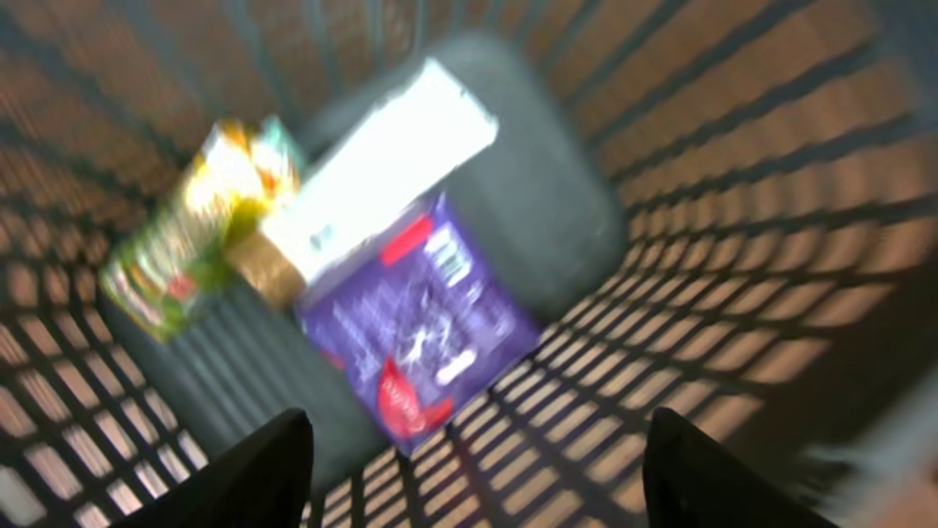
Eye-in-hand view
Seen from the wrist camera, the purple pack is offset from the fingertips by 3.5 centimeters left.
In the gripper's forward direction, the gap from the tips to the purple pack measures 20.2 centimeters.
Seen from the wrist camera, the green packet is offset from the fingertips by 18.5 centimeters left.
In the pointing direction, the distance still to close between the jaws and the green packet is 18.4 centimeters.
